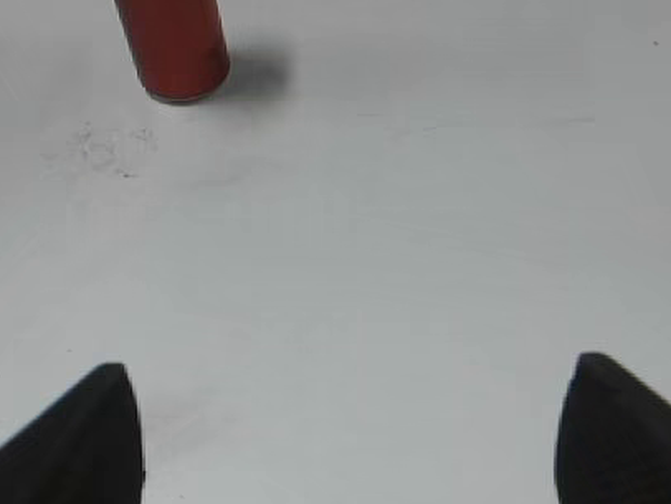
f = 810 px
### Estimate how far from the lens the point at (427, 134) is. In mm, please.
Roughly 451 millimeters.

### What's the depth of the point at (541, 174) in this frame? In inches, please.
Maybe 16.8 inches.

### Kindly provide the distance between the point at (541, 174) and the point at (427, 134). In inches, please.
Close to 2.6 inches.

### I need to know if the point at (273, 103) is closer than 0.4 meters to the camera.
Nope.

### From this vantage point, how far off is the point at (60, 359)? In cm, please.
37.8 centimeters.

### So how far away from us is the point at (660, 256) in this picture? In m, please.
It's about 0.387 meters away.

